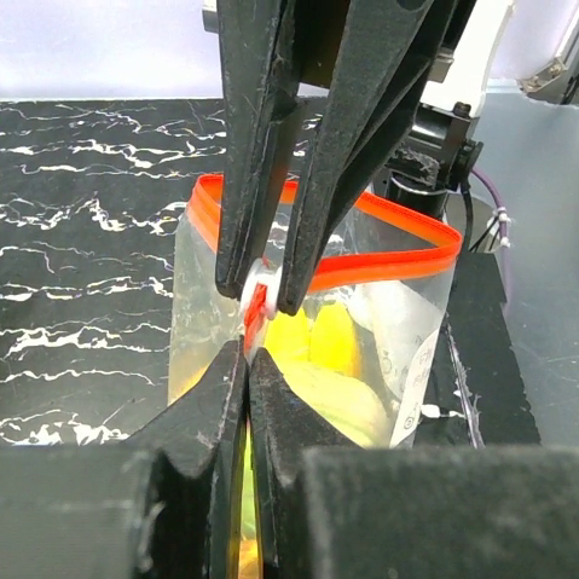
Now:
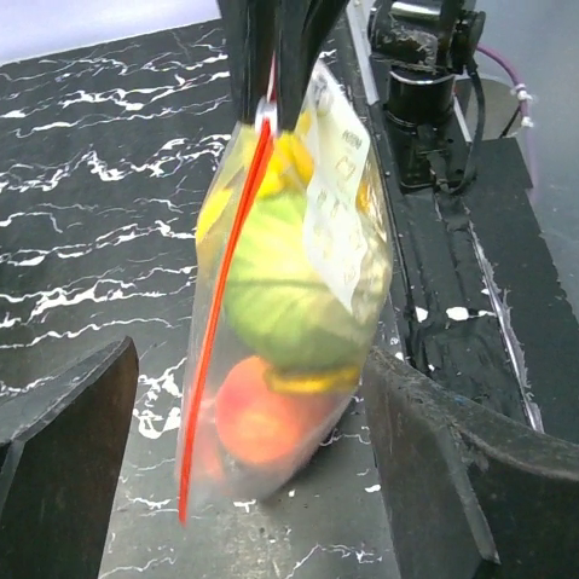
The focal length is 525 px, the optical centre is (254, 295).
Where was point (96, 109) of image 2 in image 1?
[105, 160]
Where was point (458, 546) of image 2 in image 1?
on the gripper
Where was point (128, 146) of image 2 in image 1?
[132, 201]
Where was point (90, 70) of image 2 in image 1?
[104, 122]
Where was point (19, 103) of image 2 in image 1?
[30, 140]
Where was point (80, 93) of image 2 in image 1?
[91, 142]
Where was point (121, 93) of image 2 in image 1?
[132, 149]
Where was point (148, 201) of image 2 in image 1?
[144, 256]
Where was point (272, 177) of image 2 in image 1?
moved
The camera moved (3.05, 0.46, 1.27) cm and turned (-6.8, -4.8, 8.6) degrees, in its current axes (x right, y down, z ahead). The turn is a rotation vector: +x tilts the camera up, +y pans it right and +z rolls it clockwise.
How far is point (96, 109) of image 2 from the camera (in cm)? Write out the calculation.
Same point in image 1: (105, 160)
Lens distortion: small
Corrected for the turn = (105, 160) rotated by (6.8, 4.8, -8.6) degrees = (124, 116)
Parallax in x = 124 - 96 = 28 px
Pixels from centre = 124 - 254 = -130 px
Depth = (focal length * move right - pixels from centre * move ahead) / parallax = (525 * 3.05 - (-130) * 1.27) / 28 = (1601.25 - (-165.1)) / 28 = 1766.35 / 28 = 63.1 cm
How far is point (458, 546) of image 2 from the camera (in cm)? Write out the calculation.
Same point in image 1: it moves with the camera, so can't triangulate
Depth ~ 7.9 cm
